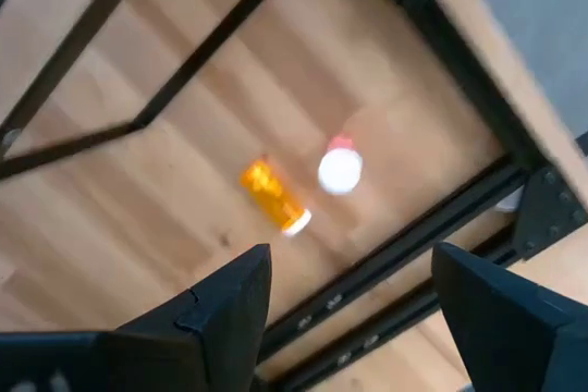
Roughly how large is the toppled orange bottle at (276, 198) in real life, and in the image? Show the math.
Physical size ≈ 6.7 cm
Edges: (250, 165), (301, 230)
Apparent size = sqrt((301 - 250)^2 + (230 - 165)^2) = 83 px
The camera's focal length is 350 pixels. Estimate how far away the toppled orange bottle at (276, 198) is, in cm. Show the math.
Depth = focal length * physical size / apparent size = 350 * 6.7 / 83 = 28.3 cm
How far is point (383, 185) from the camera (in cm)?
29.5
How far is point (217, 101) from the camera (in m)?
0.275
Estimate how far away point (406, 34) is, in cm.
25.3
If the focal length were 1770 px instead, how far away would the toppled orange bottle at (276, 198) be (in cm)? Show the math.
Depth = focal length * physical size / apparent size = 1770 * 6.7 / 83 = 142.9 cm
